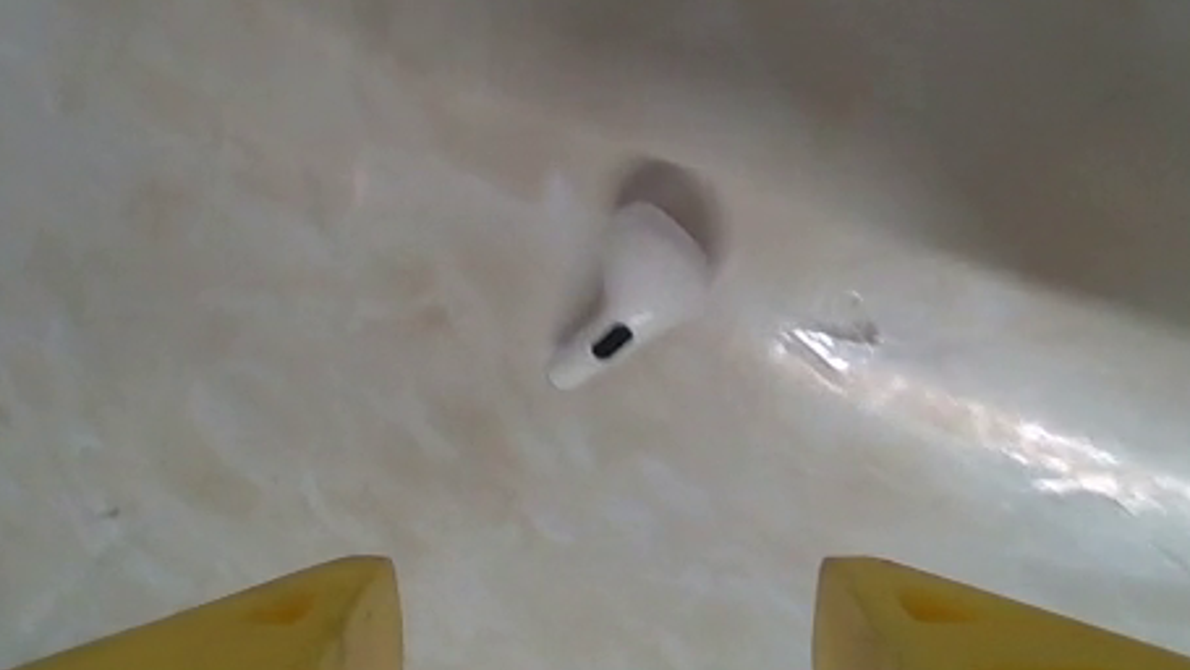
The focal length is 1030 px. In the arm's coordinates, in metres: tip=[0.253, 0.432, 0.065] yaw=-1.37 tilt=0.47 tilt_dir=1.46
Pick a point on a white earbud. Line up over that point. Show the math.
White earbud: pixel (657, 270)
Going straight down, the gripper lands at: (776, 373)
Offset right in the picture ≈ -0.017 m
Offset up in the picture ≈ 0.013 m
Picture right, in the arm's axes = (cos(yaw), sin(yaw)) = (cos(-1.37), sin(-1.37)) = (0.199, -0.980)
Picture up, in the arm's axes = (-sin(yaw), cos(yaw)) = (0.980, 0.199)
Move = offset right × picture right + offset up × picture up = -0.017 × (0.199, -0.980) + 0.013 × (0.980, 0.199) = (0.009, 0.019) m
Target = tip + move = (0.253, 0.432) + (0.009, 0.019) = (0.262, 0.451) m
Length of the move = √(0.009² + 0.019²) = 0.021 m
Lined up before the move (within 0.02 m)? 0.021 ≥ 0.02, so no
